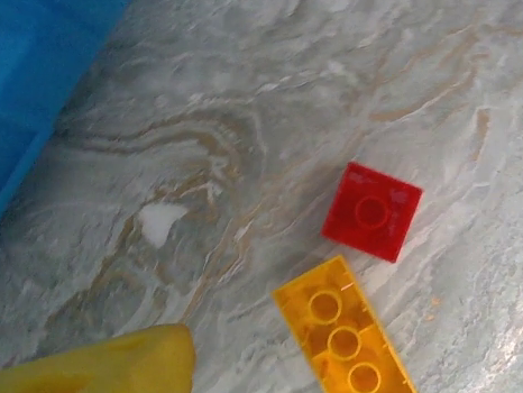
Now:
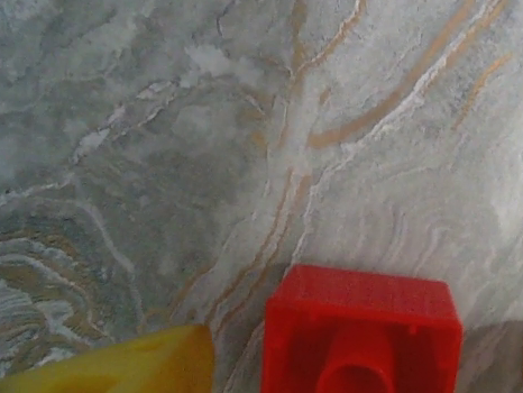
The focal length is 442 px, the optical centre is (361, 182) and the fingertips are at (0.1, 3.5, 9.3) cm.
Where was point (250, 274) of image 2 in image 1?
[325, 169]
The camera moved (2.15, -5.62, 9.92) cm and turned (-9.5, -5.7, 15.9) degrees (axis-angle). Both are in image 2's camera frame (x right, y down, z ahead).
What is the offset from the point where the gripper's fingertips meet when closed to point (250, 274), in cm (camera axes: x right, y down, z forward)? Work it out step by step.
Match in image 1: (325, 169)
Lens distortion: small
With the camera's turn undone = (325, 169) rotated by (9.5, 5.7, -15.9) degrees = (356, 100)
Parallax in y = 100 − 274 = -174 px
Pixels from centre = 100 − 182 = -82 px
Depth = (focal length × move down − pixels from centre × move ahead) ÷ parallax = (442 × (-5.62) − (-82) × 9.92) ÷ (-174) = (-2484.04 − (-813.44)) ÷ (-174) = -1670.6 ÷ (-174) = 9.6 cm
Right of the camera = (x − centre x) × depth ÷ focal length = (250 − 361) × 9.6 ÷ 442 = -2.4 cm
Down from the camera = (y − centre y) × depth ÷ focal length = (274 − 182) × 9.6 ÷ 442 = 2.0 cm
Offset = (right, down, depth) − fingertips = (-2.4, 2.0, 9.6) − (0.1, 3.5, 9.3) = (-2.5, -1.5, 0.3) cm
If I closed now, would that point be between the fingertips? maybe
